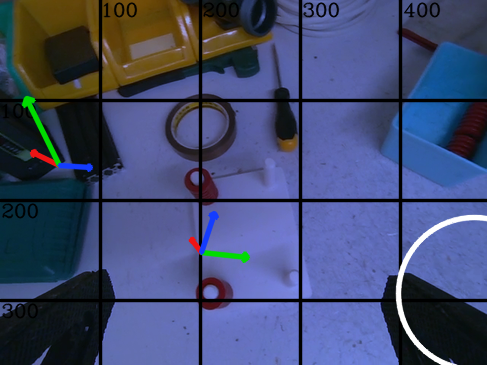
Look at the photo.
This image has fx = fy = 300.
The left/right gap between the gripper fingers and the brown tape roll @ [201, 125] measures seven centimetres left.
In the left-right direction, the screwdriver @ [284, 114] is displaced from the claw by four centimetres right.
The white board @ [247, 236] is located twenty-six centimetres from the end effector's fingertips.
